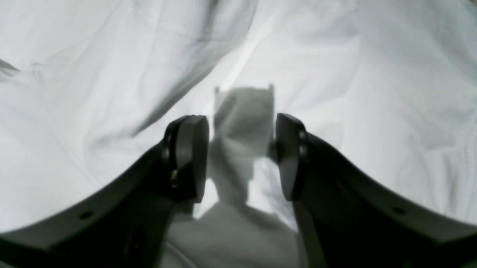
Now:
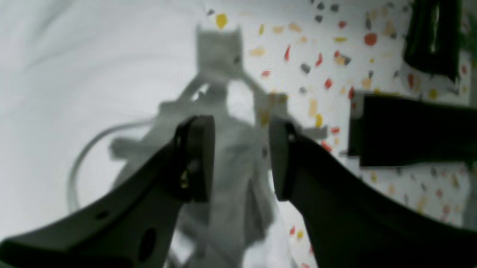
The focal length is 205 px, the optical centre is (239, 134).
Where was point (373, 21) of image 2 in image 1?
out of view
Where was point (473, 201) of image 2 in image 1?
out of view
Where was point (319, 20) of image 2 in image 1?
out of view
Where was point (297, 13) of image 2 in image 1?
out of view
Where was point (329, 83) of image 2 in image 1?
out of view
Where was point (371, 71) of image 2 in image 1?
out of view
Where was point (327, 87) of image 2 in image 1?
out of view
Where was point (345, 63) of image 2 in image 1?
out of view
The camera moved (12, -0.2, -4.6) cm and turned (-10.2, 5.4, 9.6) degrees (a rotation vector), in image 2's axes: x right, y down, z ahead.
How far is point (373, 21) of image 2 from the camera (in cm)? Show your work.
Match in image 1: out of view, so can't triangulate
Depth ~ 19.7 cm
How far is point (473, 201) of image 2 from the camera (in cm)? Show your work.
Match in image 1: out of view, so can't triangulate
Depth ~ 23.8 cm
